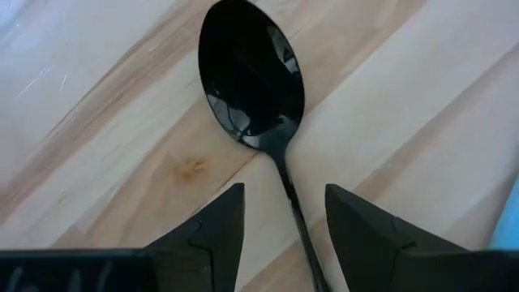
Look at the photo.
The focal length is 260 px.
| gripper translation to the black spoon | left by 0.017 m, up by 0.051 m, forward by 0.031 m |
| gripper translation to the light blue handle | right by 0.109 m, down by 0.030 m, forward by 0.009 m |
